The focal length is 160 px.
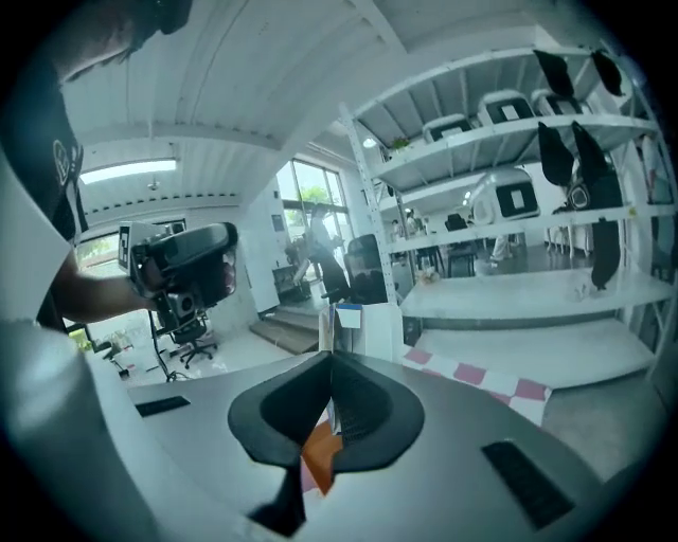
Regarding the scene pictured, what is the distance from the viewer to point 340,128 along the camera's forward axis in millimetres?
3585

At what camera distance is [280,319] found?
2.58 meters

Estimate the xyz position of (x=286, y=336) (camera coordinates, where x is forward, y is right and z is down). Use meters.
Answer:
(2.097, -0.715, 0.906)

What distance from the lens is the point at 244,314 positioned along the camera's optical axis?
2.77 m

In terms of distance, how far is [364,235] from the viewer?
5.046 ft

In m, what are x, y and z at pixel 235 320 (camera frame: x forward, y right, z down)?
(2.642, -1.908, 0.915)

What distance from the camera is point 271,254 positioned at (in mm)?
3623

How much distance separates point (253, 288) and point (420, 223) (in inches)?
118.70

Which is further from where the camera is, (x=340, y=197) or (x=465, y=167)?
(x=340, y=197)

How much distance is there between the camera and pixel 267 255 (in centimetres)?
354.1

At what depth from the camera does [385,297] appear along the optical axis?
1.44 metres

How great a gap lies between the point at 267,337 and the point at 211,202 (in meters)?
2.92

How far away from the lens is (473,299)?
0.72 m

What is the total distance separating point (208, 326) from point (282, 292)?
5.586 feet

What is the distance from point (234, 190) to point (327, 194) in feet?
11.02

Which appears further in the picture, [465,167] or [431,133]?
[465,167]

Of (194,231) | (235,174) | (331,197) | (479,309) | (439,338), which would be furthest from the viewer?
(331,197)

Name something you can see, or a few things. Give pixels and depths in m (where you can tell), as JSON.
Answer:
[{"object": "package", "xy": [342, 330]}, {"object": "container", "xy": [317, 457]}, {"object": "checked cloth", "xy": [466, 374], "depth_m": 0.324}]
